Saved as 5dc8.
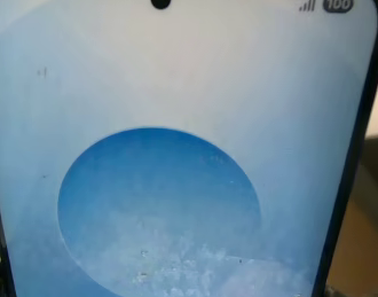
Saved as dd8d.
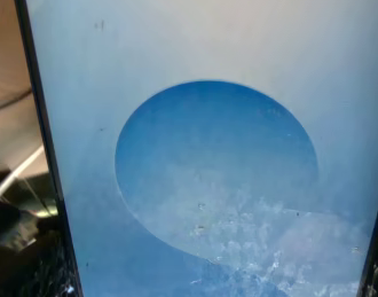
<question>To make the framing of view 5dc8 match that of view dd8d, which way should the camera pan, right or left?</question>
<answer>Left.</answer>
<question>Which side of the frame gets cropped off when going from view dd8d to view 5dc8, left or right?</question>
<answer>Left.</answer>
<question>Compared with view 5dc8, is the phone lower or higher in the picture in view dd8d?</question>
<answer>Higher.</answer>
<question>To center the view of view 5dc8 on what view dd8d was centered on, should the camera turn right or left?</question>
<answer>Left.</answer>
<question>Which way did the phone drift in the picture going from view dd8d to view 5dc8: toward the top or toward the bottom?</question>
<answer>Toward the bottom.</answer>
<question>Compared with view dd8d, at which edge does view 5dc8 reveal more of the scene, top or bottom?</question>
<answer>Top.</answer>
